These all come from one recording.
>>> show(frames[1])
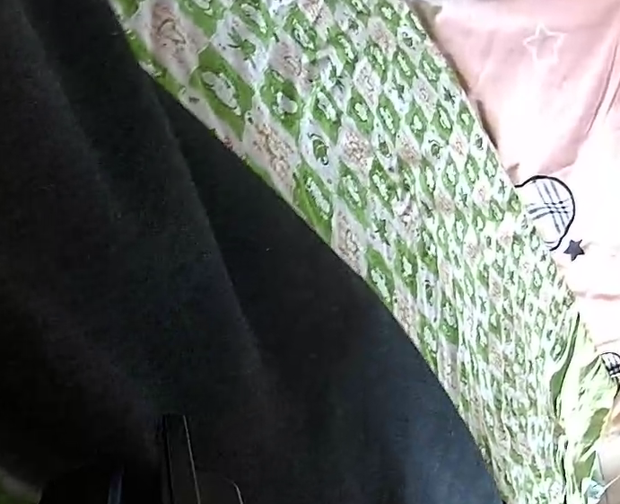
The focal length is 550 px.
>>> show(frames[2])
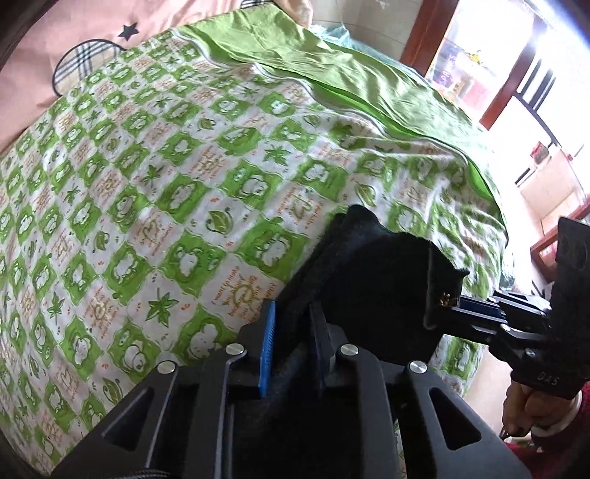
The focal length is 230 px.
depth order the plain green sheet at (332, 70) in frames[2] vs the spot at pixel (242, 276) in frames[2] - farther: the plain green sheet at (332, 70) in frames[2]
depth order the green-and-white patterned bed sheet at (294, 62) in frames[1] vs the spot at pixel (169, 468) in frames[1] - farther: the green-and-white patterned bed sheet at (294, 62) in frames[1]
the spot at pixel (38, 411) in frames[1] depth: 0.09m
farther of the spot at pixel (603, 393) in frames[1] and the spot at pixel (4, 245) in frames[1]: the spot at pixel (603, 393) in frames[1]
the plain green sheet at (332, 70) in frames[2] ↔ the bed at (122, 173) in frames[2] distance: 0.36m
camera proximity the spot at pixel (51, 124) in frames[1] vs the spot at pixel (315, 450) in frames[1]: the spot at pixel (51, 124) in frames[1]
